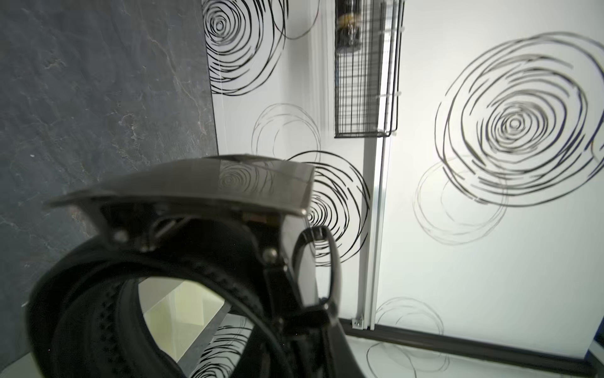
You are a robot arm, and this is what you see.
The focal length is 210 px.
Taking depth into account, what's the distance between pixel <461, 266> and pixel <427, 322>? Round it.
18cm

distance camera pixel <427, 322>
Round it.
57cm

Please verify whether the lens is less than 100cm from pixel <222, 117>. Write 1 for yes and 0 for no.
1

